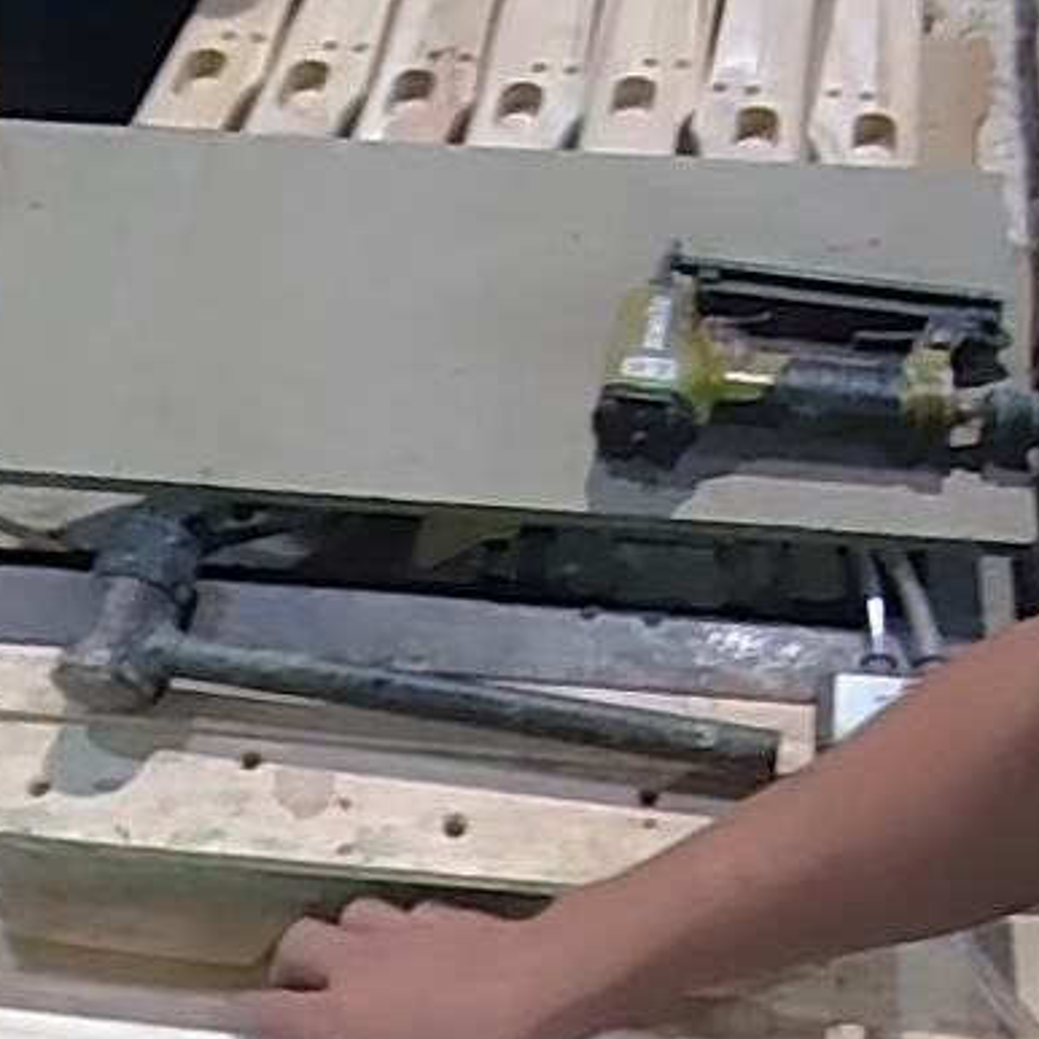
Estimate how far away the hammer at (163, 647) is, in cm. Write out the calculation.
Edges: (57, 665), (781, 738)
True size across the view ≈ 34.1 cm
Apparent size = √((781 − 57)² + (738 − 665)²) = 728 px
Focal length ≈ 1500 px
Depth = focal length × true size ÷ apparent size = 1500 × 34.1 ÷ 728 = 70.3 cm
